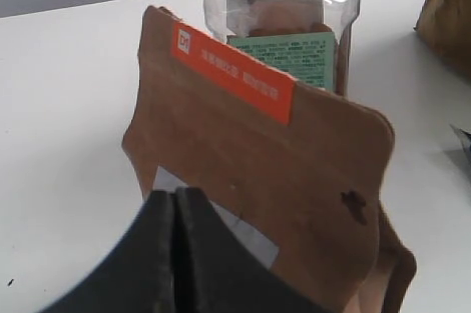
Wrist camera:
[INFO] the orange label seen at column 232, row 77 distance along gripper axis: 6 centimeters
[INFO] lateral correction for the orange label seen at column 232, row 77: Right
